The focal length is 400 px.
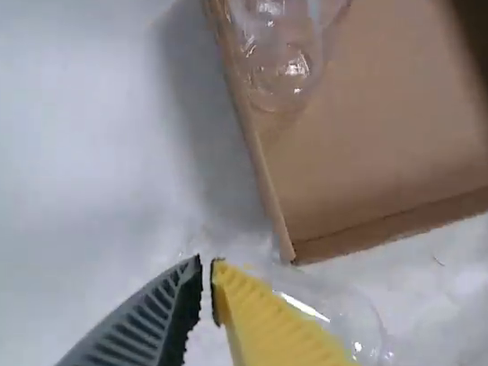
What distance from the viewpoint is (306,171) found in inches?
8.76

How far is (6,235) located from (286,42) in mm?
189

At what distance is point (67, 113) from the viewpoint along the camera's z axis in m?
0.229

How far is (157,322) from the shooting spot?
0.095 m

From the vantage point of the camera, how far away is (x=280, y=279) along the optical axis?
0.710ft

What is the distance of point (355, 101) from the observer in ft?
0.750

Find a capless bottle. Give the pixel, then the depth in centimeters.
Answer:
(350,320), 21.3 centimeters

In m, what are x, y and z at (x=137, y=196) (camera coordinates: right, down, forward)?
(-0.059, 0.007, 0.223)

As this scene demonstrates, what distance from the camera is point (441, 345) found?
0.692 ft

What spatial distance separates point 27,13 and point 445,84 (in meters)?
0.242

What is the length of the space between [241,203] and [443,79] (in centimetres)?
13.1

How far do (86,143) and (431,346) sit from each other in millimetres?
214

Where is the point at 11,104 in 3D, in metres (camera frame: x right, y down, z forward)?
(-0.133, -0.045, 0.229)

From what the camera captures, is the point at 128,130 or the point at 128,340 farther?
the point at 128,130

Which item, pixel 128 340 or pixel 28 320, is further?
pixel 28 320

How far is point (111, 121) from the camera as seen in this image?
0.228 meters

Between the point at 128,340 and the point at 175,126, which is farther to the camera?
the point at 175,126

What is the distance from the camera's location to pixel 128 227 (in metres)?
0.221
